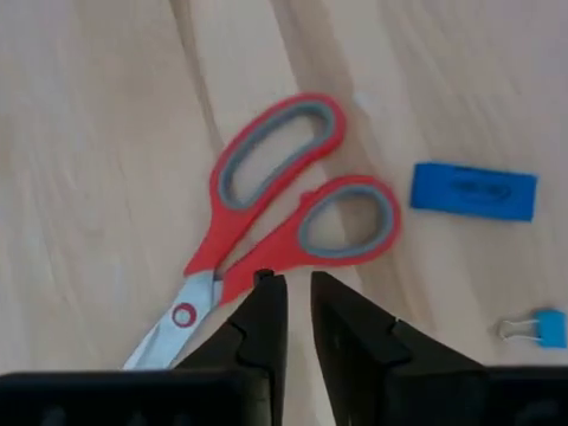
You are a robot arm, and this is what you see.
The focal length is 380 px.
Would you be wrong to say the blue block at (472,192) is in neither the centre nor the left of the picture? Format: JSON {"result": "no"}
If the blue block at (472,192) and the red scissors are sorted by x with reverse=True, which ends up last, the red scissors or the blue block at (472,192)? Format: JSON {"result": "the red scissors"}
